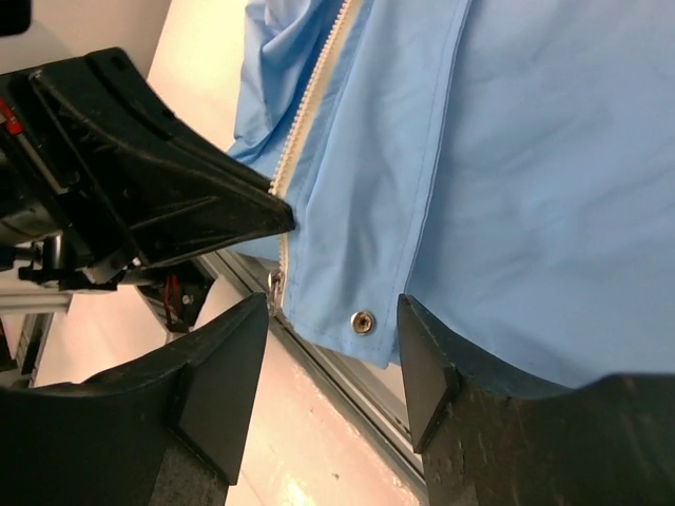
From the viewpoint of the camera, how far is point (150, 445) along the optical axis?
64 mm

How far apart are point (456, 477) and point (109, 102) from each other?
204mm

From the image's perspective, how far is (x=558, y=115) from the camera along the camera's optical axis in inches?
9.68

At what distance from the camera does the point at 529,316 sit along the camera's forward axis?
0.781ft

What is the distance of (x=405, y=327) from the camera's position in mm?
130

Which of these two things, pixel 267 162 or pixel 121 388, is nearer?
pixel 121 388

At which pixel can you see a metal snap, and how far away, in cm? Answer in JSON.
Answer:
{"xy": [364, 322], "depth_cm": 19.1}

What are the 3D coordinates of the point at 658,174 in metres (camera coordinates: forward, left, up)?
(0.203, -0.155, 0.038)

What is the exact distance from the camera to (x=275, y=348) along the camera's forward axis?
396 millimetres

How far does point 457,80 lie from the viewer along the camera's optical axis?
0.932 feet

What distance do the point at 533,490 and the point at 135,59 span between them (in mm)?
757

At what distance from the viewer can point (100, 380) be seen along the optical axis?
73 mm

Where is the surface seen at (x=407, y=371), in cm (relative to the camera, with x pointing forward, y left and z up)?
(12.5, -1.8, -3.7)

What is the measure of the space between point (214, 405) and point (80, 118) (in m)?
0.150

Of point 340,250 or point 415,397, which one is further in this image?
point 340,250

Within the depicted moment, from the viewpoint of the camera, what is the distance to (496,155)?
0.268m

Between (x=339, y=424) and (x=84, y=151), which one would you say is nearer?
(x=84, y=151)

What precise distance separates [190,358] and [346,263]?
0.114 metres
